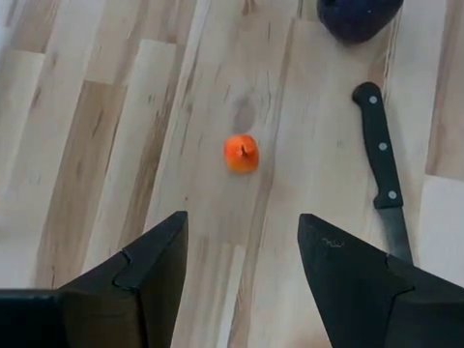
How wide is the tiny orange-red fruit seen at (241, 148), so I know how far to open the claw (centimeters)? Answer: ~2.7 centimetres
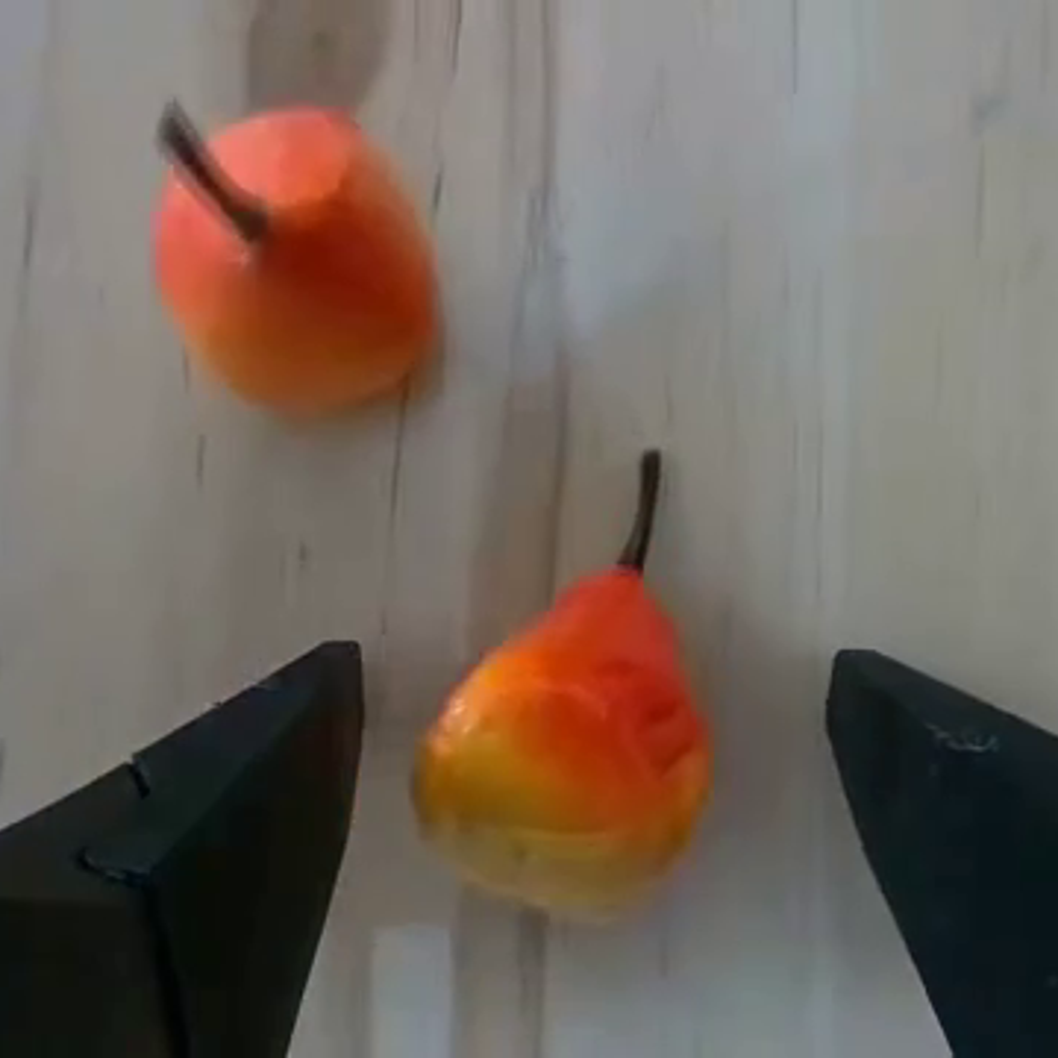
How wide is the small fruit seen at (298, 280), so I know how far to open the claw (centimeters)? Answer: ~2.7 centimetres
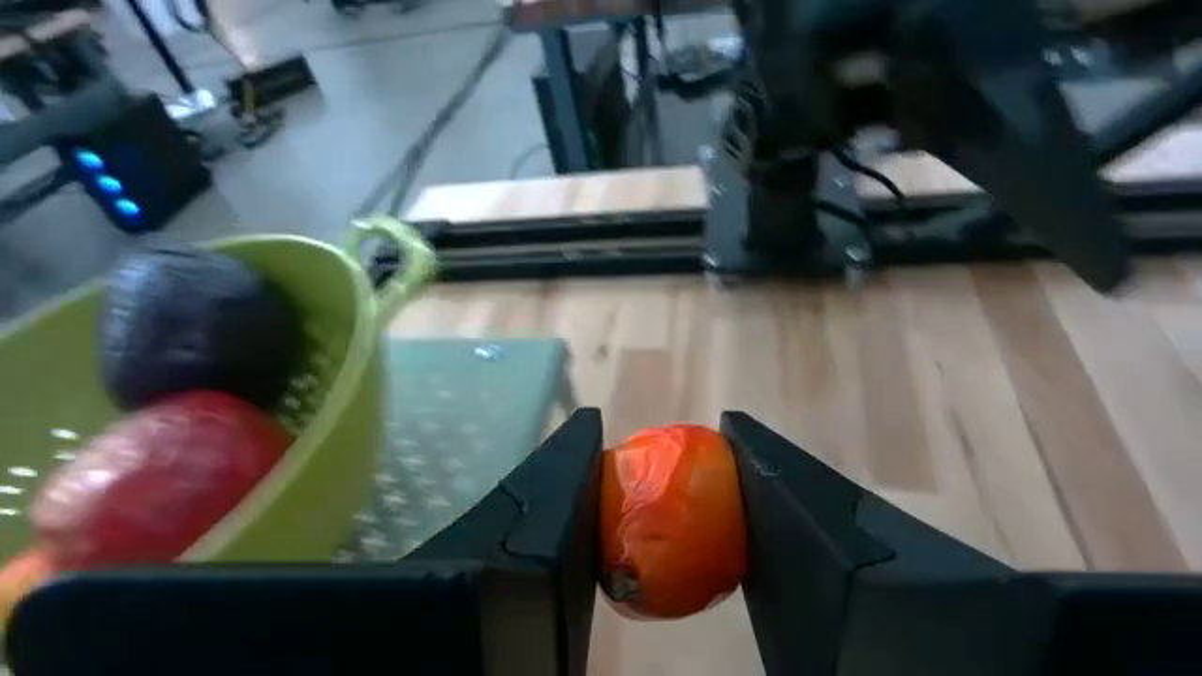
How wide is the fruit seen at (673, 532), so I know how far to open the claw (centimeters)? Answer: ~1.9 centimetres
